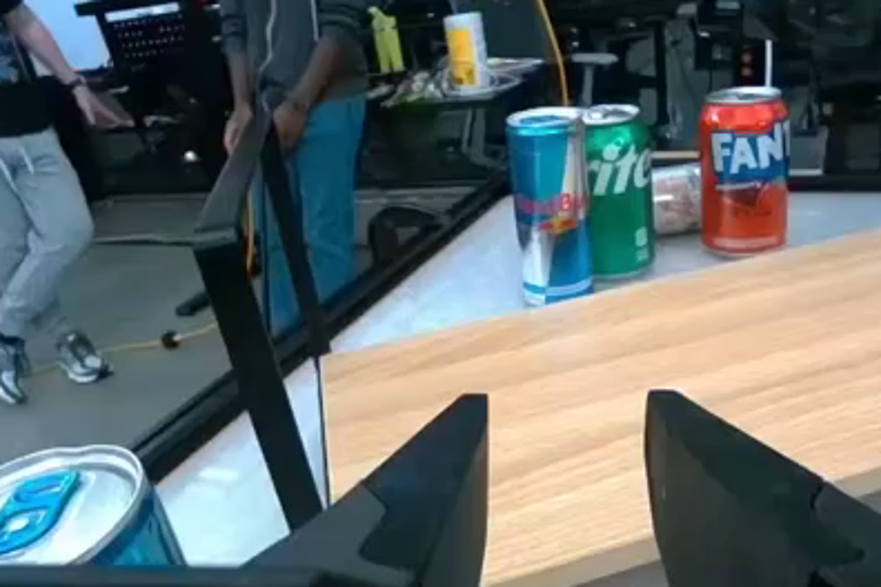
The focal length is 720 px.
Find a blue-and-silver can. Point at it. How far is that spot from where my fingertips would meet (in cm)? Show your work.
Where the fingertips would meet: at (560, 421), depth ≈ 11.0 cm
Blue-and-silver can: at (543, 130), depth ≈ 47.2 cm
Forward = object depth - fingertip depth = 47.2 - 11.0 = 36.2 cm
Right of the fingertips ≈ 2.3 cm
Down from the fingertips ≈ -12.7 cm
Straight-line distance = sqrt(forward^2 + right^2 + down^2) = sqrt(36.2^2 + 2.3^2 + (-12.7)^2) = 38.4 cm
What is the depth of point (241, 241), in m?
0.175
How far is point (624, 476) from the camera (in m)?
0.279
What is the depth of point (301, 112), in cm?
186.0
